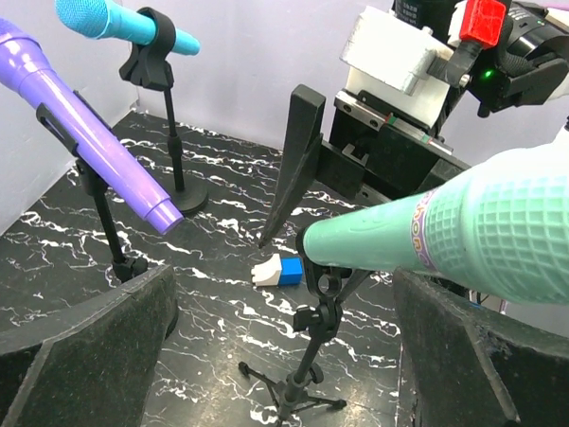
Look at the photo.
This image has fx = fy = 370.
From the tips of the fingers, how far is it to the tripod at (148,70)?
The gap between the jaw tips and the tripod at (148,70) is about 44.7 centimetres.

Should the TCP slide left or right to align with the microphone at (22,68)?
Relative to the gripper, the microphone at (22,68) is on the left.

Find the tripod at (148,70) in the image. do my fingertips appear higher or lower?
In the image, the fingertips appear lower than the tripod at (148,70).

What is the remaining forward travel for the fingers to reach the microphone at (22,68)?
Along the gripper's pointing direction, the microphone at (22,68) lies ahead of the fingertips by 21.9 centimetres.

